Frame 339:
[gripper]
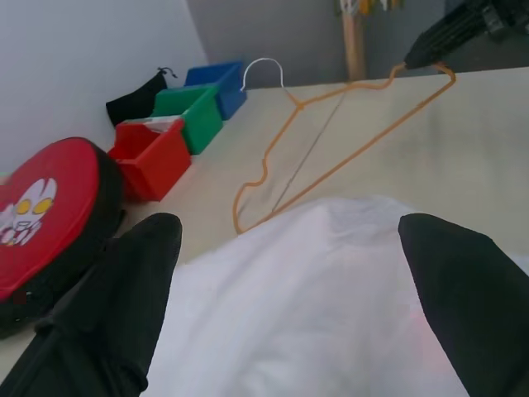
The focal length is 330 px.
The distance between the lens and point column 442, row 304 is 7.9 centimeters.
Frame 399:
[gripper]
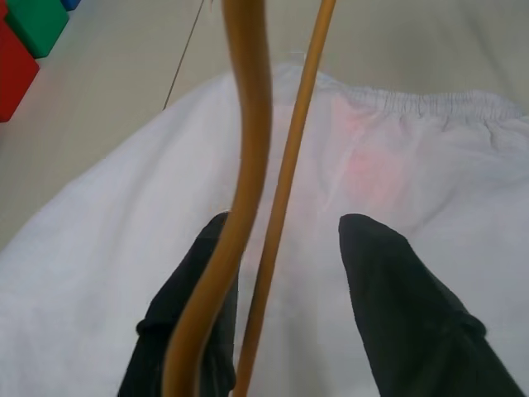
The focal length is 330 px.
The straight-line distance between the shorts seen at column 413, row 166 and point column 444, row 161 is 2.4 centimeters.
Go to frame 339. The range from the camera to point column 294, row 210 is 31.6 centimeters.
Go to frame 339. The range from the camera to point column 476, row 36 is 29.0 centimeters.
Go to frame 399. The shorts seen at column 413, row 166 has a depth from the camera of 22.4 centimeters.
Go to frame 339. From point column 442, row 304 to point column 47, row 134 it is 59.1 centimeters.
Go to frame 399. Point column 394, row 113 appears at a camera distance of 25.1 centimeters.
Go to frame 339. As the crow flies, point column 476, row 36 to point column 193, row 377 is 37.4 centimeters.
